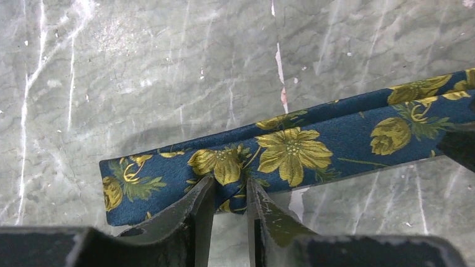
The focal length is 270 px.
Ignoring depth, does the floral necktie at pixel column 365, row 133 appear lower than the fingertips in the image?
no
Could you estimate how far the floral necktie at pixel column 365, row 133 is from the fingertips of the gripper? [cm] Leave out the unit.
8.3
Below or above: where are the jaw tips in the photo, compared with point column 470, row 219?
above
